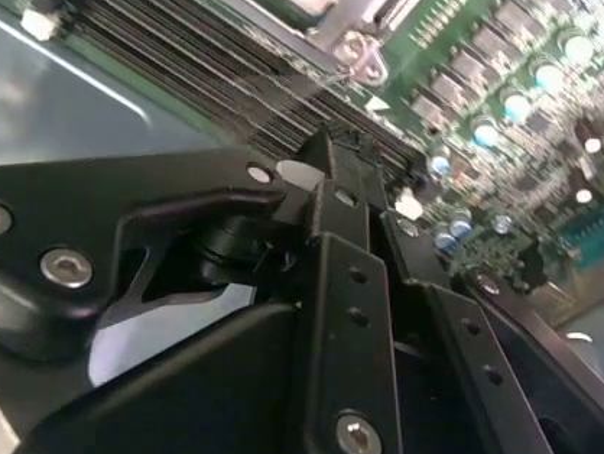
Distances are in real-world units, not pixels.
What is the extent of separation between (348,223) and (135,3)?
13.4 cm

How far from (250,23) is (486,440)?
163 mm

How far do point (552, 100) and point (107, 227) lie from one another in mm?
171

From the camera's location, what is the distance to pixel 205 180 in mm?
100

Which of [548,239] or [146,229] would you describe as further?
[548,239]

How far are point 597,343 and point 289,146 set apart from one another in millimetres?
135

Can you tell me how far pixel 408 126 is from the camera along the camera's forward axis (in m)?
0.21

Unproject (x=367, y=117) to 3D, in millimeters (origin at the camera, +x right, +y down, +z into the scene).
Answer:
(25, -41, 213)

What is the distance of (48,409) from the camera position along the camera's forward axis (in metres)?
0.07

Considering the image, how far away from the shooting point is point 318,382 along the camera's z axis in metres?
0.07

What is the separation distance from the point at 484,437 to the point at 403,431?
0.034 ft

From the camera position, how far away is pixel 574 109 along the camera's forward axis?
0.652 feet

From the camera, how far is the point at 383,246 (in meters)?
0.12

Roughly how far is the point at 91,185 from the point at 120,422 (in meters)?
0.04

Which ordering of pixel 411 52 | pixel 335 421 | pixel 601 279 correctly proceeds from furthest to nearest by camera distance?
1. pixel 601 279
2. pixel 411 52
3. pixel 335 421

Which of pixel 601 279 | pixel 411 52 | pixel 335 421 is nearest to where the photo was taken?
pixel 335 421

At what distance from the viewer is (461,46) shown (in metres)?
0.19

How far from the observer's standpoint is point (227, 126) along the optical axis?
0.23 meters

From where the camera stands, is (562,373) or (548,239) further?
(548,239)

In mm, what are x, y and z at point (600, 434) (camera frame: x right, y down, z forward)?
(47, 32, 91)

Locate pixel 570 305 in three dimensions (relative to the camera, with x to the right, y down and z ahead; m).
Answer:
(0.104, 0.030, 0.225)

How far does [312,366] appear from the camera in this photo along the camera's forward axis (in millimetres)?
71
